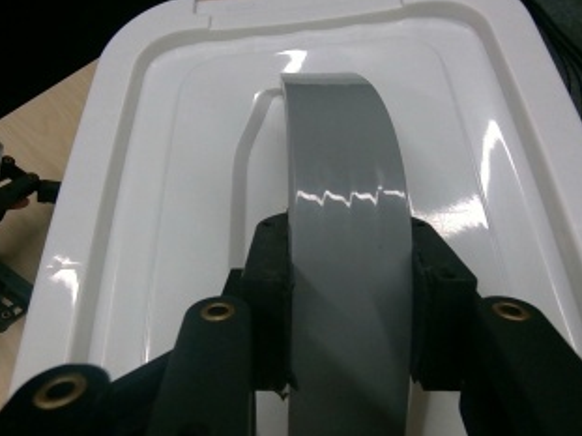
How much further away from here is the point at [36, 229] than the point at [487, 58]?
~23.3 cm
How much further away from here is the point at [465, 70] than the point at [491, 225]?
~3.1 cm
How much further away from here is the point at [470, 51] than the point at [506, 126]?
~2.0 cm
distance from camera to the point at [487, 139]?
~12.4 cm
